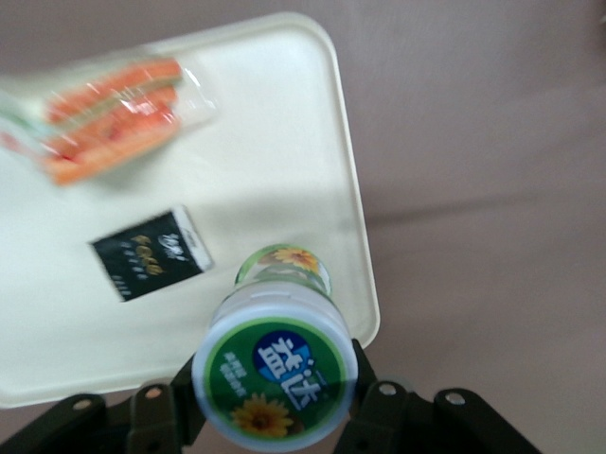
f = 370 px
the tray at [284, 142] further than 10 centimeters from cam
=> yes
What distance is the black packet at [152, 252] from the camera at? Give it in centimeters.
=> approximately 27.5 centimeters
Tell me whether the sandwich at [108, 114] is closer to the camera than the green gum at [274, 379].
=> no
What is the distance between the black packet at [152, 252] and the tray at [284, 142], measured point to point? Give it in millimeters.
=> approximately 130 millimeters
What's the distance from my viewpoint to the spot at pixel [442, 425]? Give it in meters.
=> approximately 0.095 meters
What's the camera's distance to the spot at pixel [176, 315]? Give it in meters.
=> approximately 0.319 meters
